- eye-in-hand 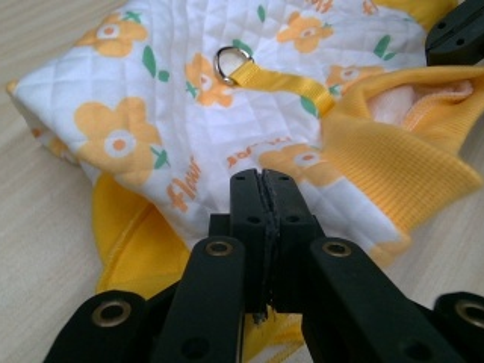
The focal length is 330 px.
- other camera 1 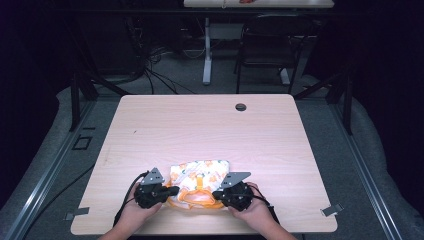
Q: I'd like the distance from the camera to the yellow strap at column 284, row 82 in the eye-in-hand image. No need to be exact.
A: 15 centimetres
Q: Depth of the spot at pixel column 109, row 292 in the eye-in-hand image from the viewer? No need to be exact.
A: 6 centimetres
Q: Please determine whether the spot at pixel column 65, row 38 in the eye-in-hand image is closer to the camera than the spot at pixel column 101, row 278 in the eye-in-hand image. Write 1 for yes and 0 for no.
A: 0
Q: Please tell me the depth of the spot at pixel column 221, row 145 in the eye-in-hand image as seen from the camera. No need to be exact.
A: 12 centimetres
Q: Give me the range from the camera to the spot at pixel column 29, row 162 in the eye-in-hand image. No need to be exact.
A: 14 centimetres
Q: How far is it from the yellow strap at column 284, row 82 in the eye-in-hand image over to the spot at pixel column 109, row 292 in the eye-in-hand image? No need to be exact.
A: 12 centimetres
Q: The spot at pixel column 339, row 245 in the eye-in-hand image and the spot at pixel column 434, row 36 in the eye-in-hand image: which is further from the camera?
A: the spot at pixel column 434, row 36 in the eye-in-hand image
